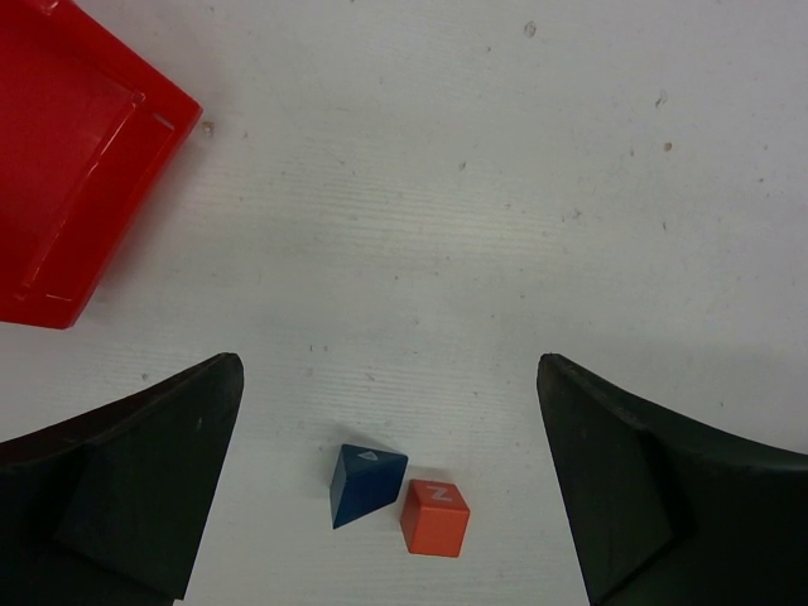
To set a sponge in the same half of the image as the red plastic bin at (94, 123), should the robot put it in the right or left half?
left
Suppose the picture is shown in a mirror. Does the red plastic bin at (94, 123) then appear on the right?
yes
